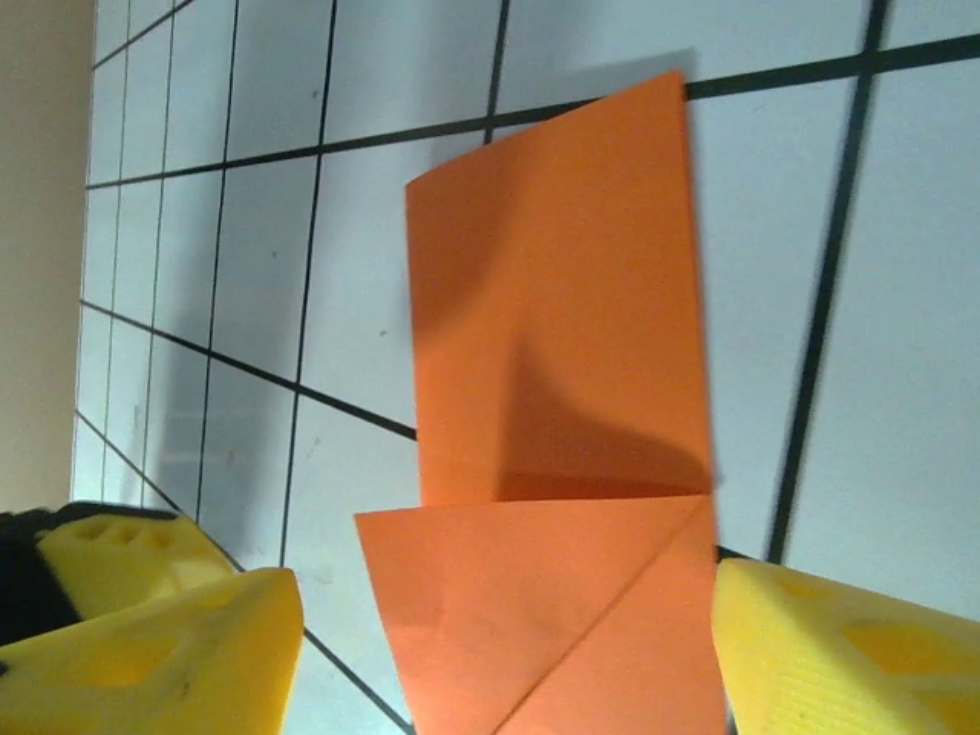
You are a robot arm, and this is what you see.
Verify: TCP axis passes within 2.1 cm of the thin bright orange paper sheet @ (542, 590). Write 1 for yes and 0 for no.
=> 0
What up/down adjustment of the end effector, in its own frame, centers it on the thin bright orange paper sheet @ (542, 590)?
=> 4.9 cm down
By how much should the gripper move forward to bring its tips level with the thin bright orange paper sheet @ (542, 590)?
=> Approx. 4.8 cm
